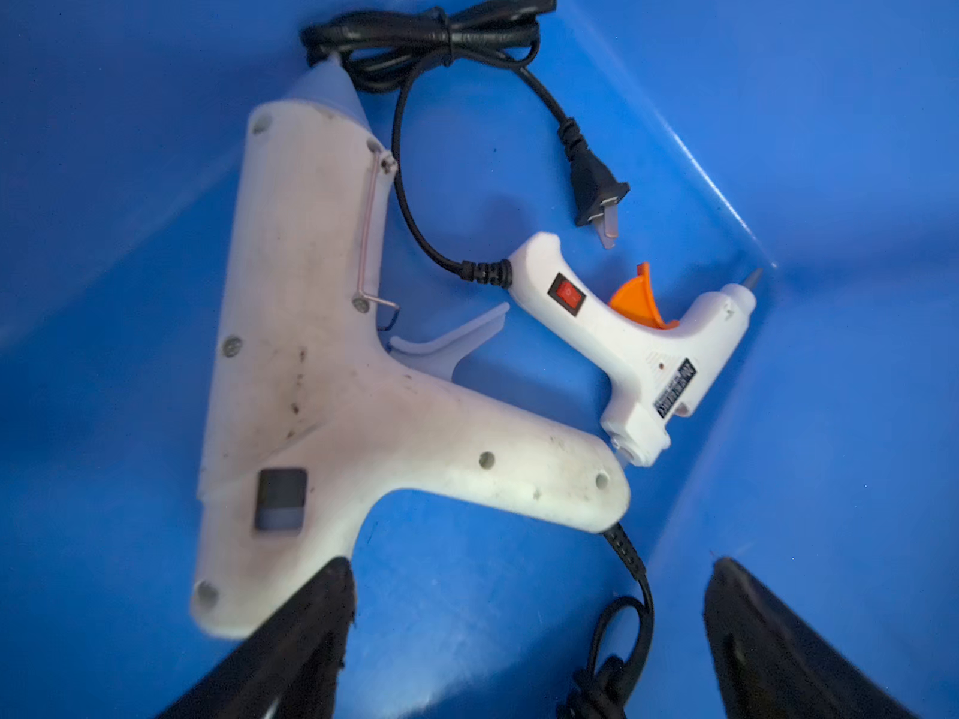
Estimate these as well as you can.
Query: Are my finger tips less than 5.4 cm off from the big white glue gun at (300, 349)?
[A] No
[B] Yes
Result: A
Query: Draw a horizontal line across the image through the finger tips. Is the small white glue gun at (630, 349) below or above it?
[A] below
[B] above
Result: B
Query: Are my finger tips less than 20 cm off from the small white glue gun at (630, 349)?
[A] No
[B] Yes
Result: B
